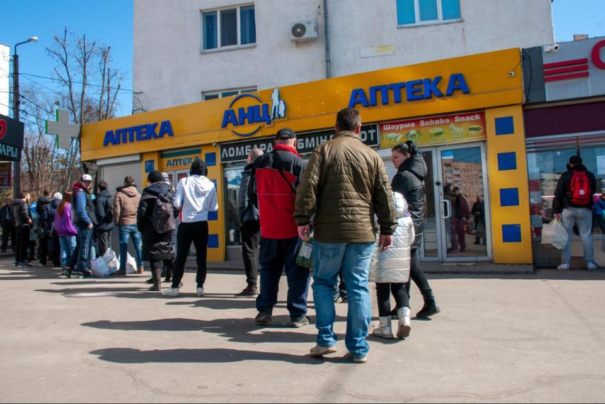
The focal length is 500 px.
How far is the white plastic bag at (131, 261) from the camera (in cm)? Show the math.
Edges: (128, 252), (128, 273)
Real size ≈ 40.7 cm
Apparent size = 273 - 252 = 21 px
Depth = focal length * real size / apparent size = 500 * 40.7 / 21 = 969.0 cm
